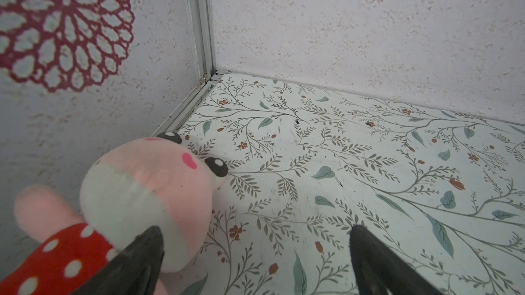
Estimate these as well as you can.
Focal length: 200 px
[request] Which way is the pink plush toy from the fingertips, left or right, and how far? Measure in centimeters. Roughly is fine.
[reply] 8 to the left
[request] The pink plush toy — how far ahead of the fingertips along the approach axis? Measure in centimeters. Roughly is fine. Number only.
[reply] 5
